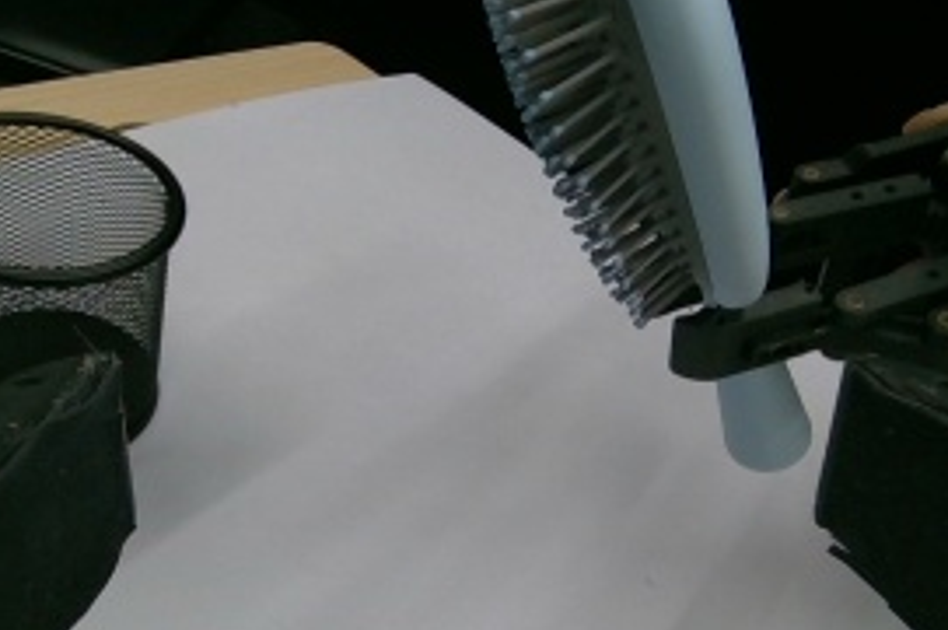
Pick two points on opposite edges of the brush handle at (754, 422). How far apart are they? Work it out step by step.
Physical size ≈ 2.6 cm
Edge pixels: (726, 432), (802, 407)
Size in pixels = sqrt((802 - 726)^2 + (432 - 407)^2) = 80 px
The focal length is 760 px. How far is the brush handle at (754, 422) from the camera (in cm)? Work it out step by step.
Distance from the camera = focal length * physical size / size in pixels = 760 * 2.6 / 80 = 24.7 cm
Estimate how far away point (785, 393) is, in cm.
25.0
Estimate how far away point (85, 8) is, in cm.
95.4
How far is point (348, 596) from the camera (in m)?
0.287
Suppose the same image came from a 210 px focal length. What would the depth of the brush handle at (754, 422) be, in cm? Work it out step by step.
Distance from the camera = focal length * physical size / size in pixels = 210 * 2.6 / 80 = 6.8 cm
